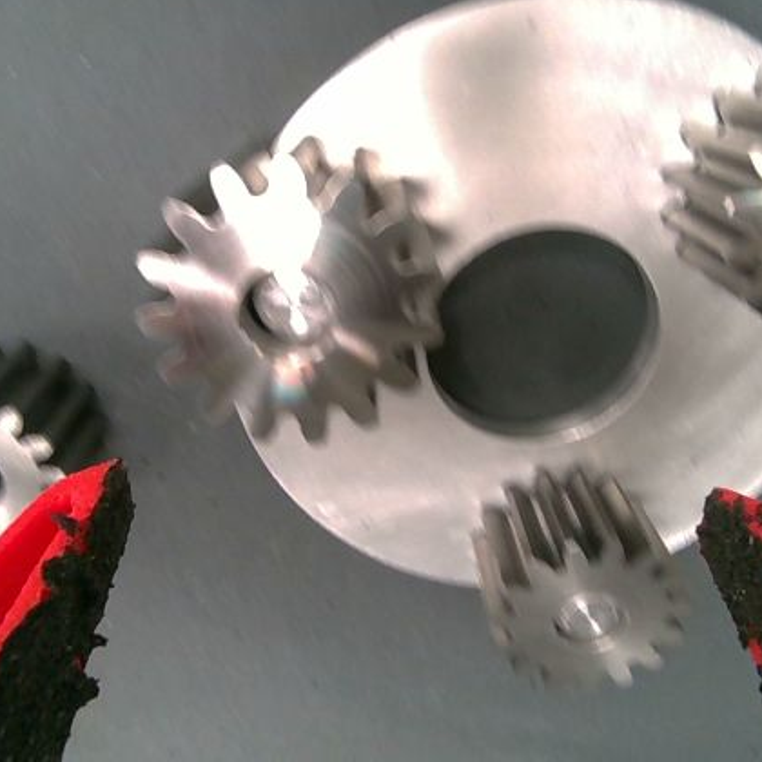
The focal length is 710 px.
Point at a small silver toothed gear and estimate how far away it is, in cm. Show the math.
Location: (585, 599)
Opposite edges: (527, 487), (626, 685)
Span in the image = √((626 − 527)² + (685 − 487)²) = 221 px
Physical span ≈ 4.8 cm
Distance = focal length × physical span / span in the image = 710 × 4.8 / 221 = 15.4 cm
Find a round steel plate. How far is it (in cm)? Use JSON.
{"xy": [532, 107], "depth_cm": 13.6}
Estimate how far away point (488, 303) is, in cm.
15.7
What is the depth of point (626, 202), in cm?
14.3
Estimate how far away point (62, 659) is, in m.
0.07
